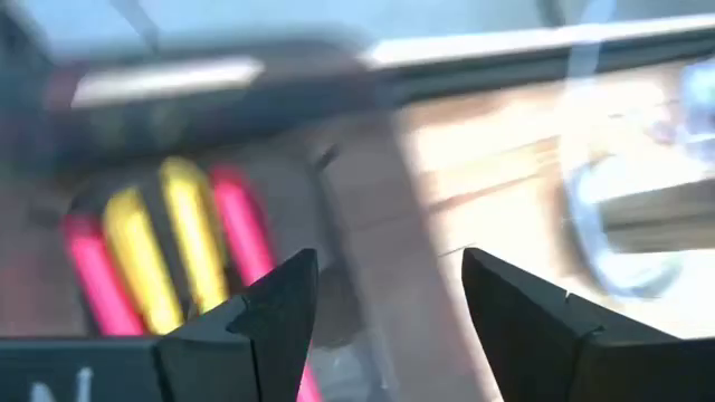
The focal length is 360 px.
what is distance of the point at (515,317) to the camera 7.7 cm
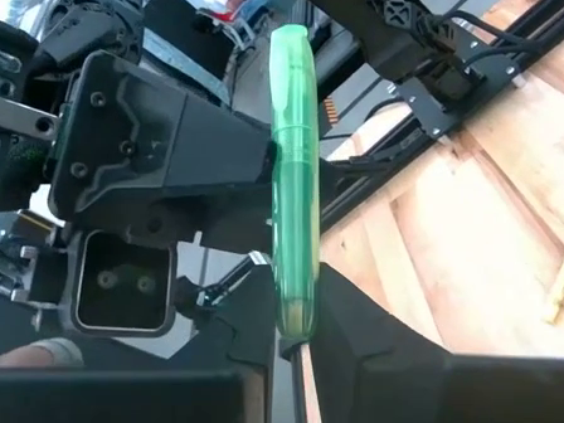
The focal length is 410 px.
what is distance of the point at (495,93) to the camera 52.5 cm
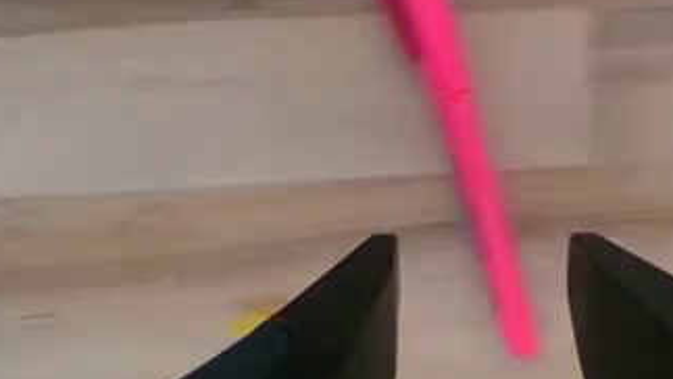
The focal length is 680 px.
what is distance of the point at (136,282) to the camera 19.8 cm
